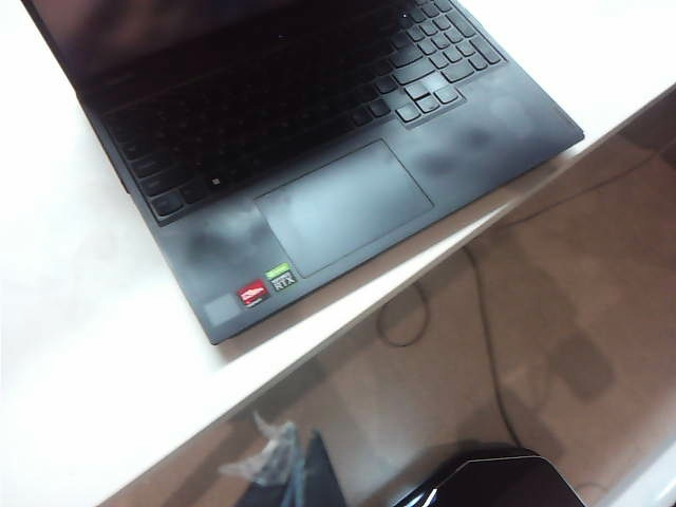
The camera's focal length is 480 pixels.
Can you confirm the jaws are lined up with the touchpad at 343,206 to within 0.05m?
no
The keypad at 438,53, left or right of the fingertips, and how much (m)?
right by 0.091
What forward distance along the gripper's axis separates the fingertips from the touchpad at 343,206 (m)? Leave out the unit.
0.279
Tool tip moves 0.27m along its heading. Still short of the keypad at 438,53 afterwards?
yes
